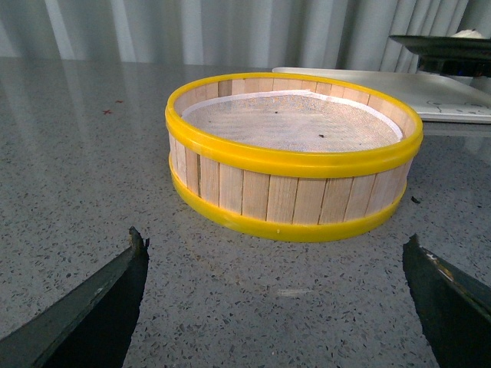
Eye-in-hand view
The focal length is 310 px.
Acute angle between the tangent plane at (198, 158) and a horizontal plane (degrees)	87°
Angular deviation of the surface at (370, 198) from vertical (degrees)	1°
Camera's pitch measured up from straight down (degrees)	58°
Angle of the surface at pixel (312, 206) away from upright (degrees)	0°
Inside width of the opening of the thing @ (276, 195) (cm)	21.6 cm
